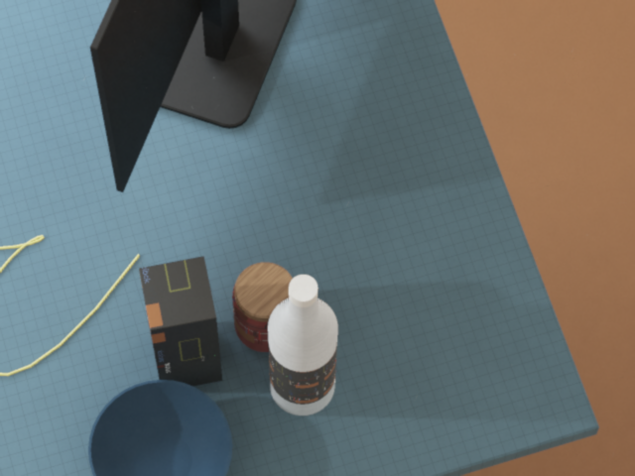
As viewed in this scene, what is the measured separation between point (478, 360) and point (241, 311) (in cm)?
29.3

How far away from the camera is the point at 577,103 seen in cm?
339.6

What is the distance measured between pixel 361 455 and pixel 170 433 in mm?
222

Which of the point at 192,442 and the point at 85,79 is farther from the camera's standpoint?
the point at 85,79

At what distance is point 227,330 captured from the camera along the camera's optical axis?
2469 mm

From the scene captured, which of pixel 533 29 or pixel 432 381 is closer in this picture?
pixel 432 381

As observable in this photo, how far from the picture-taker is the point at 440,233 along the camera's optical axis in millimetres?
2522

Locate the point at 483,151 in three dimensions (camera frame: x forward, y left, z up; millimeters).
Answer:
(2566, -204, 106)

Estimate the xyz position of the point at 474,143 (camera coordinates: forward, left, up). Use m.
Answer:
(2.570, -0.193, 0.116)

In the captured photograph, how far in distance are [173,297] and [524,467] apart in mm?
1039

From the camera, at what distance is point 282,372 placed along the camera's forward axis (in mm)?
2314

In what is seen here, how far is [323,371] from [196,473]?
20.6 centimetres

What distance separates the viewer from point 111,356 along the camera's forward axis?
245.5cm

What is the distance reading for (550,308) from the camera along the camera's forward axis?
2.484 m

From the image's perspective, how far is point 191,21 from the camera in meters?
2.475

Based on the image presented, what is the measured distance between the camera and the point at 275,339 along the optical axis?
7.407 ft

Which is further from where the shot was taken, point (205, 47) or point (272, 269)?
point (205, 47)
